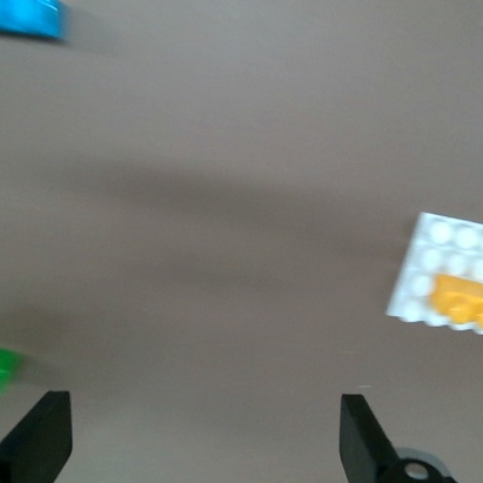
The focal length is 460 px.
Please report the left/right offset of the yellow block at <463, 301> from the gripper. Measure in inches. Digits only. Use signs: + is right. +10.0
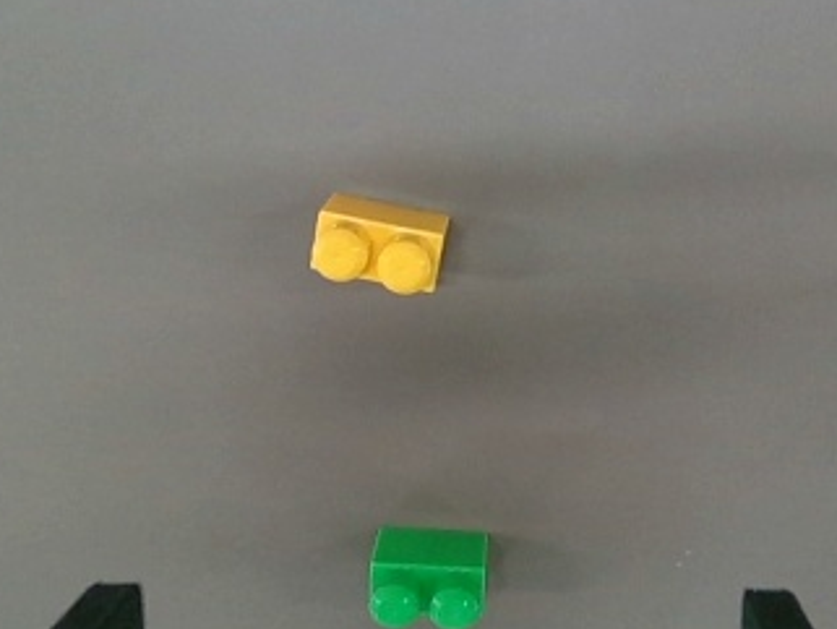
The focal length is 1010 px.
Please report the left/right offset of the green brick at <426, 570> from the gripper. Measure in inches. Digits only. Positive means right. -1.4
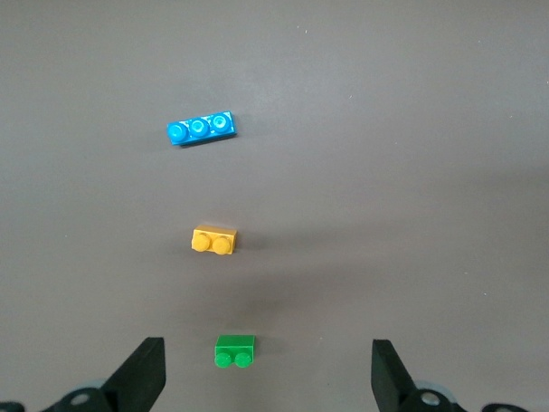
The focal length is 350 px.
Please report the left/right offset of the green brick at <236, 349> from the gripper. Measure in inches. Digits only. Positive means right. -3.2
